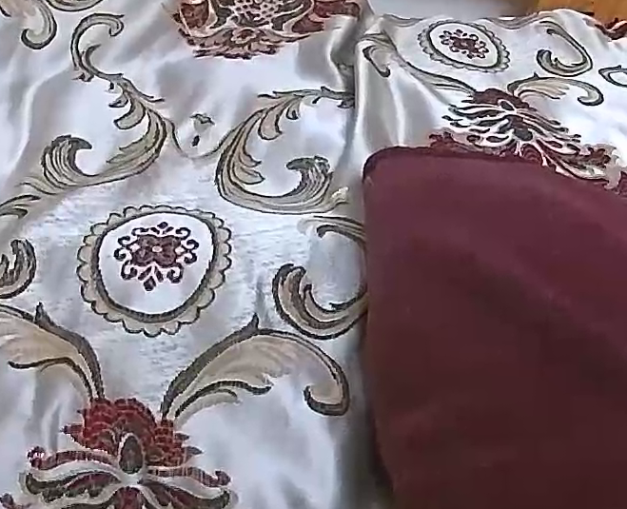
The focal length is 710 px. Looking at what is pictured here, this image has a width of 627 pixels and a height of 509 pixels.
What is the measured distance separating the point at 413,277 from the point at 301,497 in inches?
3.30

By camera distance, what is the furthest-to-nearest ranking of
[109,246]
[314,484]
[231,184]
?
[231,184], [109,246], [314,484]

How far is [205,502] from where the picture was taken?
0.207 metres

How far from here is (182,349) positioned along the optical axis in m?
0.257

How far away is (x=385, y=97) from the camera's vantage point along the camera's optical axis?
1.288 ft

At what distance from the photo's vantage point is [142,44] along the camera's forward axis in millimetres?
429

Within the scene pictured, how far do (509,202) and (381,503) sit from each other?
0.125 m

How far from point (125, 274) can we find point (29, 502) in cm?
10.7

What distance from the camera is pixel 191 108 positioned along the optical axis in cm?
38.4

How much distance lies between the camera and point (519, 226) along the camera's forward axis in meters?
0.252

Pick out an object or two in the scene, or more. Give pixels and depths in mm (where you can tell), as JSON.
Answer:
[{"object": "dark maroon cloth garment", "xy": [607, 374]}, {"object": "floral satin bedspread", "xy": [17, 240], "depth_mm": 287}]

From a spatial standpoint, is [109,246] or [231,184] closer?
[109,246]

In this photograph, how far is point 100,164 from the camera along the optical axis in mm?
337

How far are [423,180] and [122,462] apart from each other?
159 millimetres

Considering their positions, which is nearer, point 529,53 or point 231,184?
point 231,184

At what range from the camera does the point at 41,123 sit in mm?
353

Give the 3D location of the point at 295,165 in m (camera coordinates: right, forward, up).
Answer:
(-0.009, 0.352, 0.045)

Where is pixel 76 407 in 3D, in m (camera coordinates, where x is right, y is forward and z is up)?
(-0.080, 0.226, -0.048)
